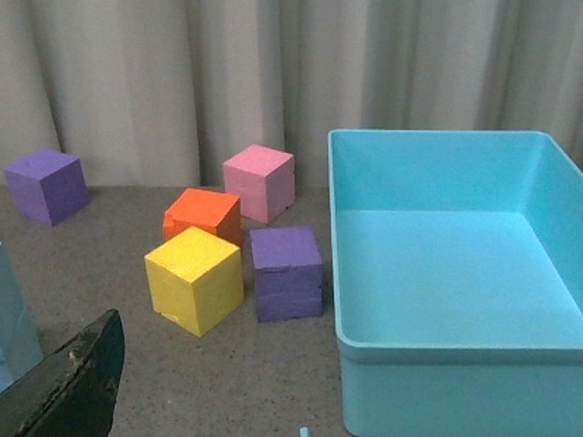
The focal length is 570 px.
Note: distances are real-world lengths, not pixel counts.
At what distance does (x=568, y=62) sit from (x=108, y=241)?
0.561m

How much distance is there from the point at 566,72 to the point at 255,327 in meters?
0.469

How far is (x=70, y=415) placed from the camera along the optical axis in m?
0.081

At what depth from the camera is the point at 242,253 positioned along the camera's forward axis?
0.591 meters

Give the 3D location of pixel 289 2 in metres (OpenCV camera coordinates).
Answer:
(-0.003, -0.249, 0.638)

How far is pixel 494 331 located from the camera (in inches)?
19.28

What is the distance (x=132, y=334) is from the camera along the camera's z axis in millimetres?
492

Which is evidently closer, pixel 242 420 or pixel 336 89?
pixel 242 420

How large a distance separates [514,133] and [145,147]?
0.433 meters

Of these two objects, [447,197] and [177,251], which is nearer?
[177,251]

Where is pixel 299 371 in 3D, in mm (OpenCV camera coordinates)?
(6, 122, 455)

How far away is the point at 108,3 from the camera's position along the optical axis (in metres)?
0.603

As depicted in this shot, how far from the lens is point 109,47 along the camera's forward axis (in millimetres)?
631

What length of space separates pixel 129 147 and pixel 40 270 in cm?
19.7

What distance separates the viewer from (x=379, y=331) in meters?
0.489

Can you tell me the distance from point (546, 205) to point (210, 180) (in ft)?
1.354

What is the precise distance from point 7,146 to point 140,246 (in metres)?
0.235

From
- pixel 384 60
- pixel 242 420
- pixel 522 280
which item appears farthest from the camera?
pixel 384 60

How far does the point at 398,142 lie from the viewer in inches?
24.56

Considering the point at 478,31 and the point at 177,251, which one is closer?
the point at 177,251

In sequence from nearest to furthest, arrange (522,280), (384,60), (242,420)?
(242,420), (522,280), (384,60)

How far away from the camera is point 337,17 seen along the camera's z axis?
646 millimetres

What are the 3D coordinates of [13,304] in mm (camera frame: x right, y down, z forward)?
(-201, 62, 410)
